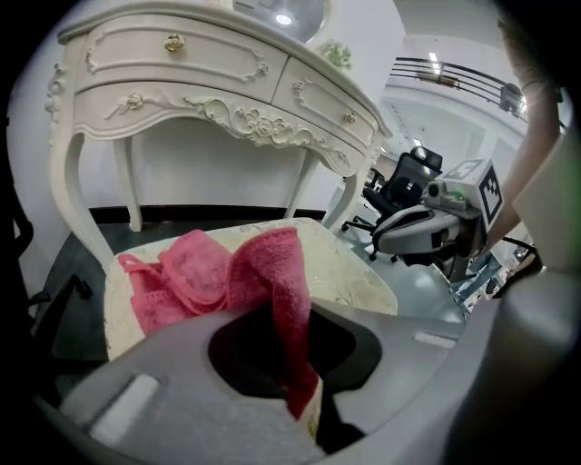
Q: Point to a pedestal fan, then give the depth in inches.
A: I can't tell, because I don't see any pedestal fan.
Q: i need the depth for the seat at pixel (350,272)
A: About 7.5 inches
